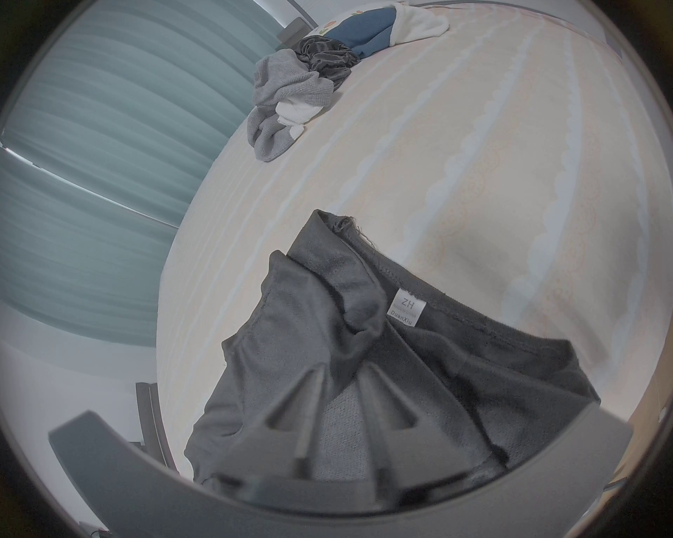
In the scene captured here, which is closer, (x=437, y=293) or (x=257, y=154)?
(x=437, y=293)

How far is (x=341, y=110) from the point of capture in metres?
0.216

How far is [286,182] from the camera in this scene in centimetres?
23.1

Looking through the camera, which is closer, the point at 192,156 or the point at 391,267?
the point at 391,267

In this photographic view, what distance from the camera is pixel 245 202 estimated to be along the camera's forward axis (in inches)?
11.57

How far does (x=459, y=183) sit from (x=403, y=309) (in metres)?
0.097

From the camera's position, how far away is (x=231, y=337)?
0.685 feet

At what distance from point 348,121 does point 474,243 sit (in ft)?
0.712

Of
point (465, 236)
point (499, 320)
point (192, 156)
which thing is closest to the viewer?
point (499, 320)

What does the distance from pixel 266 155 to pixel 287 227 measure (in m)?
0.191

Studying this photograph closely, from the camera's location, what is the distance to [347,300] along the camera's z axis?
5.34 inches

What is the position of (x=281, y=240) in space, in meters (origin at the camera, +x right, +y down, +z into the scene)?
(-0.061, -0.033, 0.198)

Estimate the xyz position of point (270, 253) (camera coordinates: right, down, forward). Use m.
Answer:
(-0.077, -0.018, 0.205)

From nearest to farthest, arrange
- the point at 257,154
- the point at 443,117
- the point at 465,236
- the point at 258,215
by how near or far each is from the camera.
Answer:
the point at 465,236 < the point at 443,117 < the point at 258,215 < the point at 257,154

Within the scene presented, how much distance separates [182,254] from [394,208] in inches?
32.03

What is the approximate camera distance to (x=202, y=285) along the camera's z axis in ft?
1.077

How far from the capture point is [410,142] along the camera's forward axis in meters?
0.137

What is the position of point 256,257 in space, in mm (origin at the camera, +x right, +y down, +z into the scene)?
(-102, -15, 220)

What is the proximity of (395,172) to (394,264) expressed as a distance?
0.271ft

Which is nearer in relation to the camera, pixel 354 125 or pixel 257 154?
pixel 354 125

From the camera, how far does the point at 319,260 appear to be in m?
0.159

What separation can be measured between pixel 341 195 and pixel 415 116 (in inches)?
4.50

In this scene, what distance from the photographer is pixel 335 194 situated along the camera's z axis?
0.170 meters
